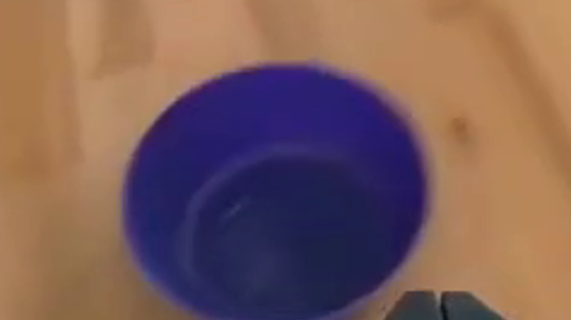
What's the actual width across the purple bowl (cm)?
11.9
Depth to the purple bowl, please. I need it in cm.
34.8
